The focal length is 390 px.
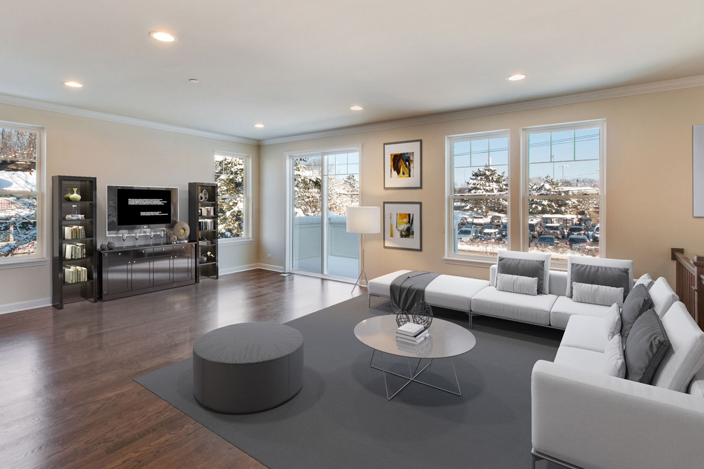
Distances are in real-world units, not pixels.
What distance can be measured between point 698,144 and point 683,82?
0.66 m

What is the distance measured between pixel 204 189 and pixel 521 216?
511cm

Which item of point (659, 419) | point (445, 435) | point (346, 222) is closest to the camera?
point (659, 419)

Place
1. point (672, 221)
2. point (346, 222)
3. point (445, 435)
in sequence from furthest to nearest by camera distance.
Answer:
point (346, 222) > point (672, 221) > point (445, 435)

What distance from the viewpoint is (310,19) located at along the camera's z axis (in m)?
2.74

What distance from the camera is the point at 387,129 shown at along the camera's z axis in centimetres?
609

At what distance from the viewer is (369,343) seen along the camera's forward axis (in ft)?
9.26

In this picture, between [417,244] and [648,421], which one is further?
[417,244]

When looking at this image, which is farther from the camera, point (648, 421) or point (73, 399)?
point (73, 399)

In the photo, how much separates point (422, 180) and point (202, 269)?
13.7 feet

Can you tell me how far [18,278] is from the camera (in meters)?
4.94

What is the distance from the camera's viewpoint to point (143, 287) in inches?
227

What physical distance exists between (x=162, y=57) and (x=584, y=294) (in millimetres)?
4585

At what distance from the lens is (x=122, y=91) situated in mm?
4452

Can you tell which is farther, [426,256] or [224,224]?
[224,224]

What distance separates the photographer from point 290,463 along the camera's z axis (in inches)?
80.7

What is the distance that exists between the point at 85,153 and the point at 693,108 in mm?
7405

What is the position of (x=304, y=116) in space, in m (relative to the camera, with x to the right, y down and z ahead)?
(-0.70, -1.74, 5.70)

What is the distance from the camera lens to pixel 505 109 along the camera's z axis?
5007 mm

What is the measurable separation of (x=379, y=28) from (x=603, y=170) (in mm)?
3228

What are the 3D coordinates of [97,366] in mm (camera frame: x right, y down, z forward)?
(-2130, 1104, 3234)

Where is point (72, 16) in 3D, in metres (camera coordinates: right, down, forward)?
(-1.94, -1.51, 2.68)

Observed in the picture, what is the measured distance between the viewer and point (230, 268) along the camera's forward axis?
7.56 m
